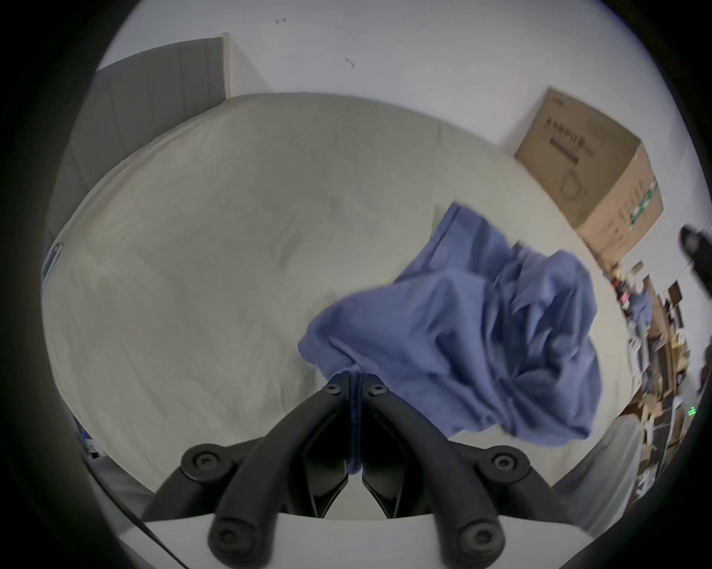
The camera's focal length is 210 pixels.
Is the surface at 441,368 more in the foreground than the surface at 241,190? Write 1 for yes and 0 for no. 1
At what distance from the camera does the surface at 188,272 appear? 0.154 m
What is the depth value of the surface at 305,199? 0.227 m
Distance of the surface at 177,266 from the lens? 0.154 m
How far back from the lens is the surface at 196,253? 0.165 m
